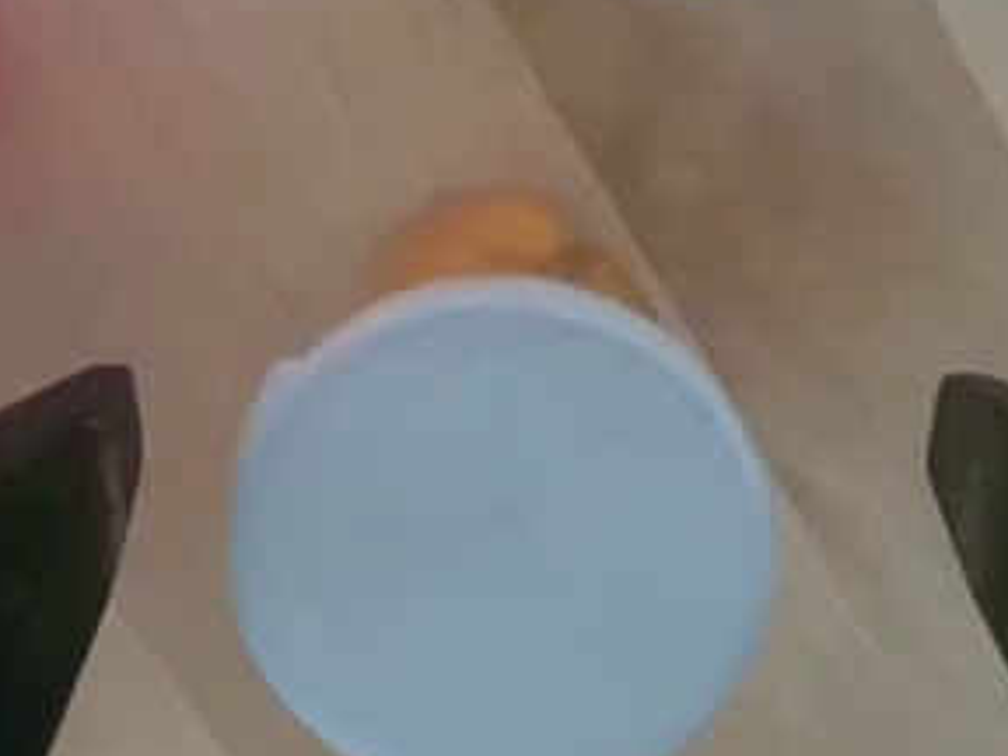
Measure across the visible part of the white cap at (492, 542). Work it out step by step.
Physical span ≈ 4.4 cm
Edge pixels: (236, 542), (771, 542)
Span in the image = 771 - 236 = 535 px
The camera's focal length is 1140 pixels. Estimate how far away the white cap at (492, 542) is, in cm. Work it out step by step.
Depth = focal length * physical span / span in the image = 1140 * 4.4 / 535 = 9.4 cm
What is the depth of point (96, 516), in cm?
9.4
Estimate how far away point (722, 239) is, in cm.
15.3
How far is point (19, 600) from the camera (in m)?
0.08
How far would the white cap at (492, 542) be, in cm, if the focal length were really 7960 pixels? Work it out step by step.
Depth = focal length * physical span / span in the image = 7960 * 4.4 / 535 = 65.5 cm
